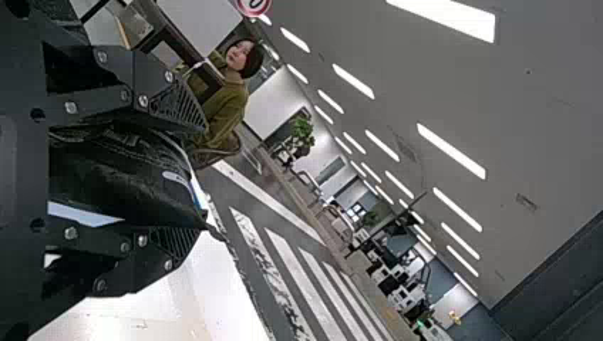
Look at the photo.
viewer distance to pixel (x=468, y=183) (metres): 5.0
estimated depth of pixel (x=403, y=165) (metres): 7.1
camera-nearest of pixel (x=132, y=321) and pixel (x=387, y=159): pixel (x=132, y=321)
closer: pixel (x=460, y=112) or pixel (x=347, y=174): pixel (x=460, y=112)
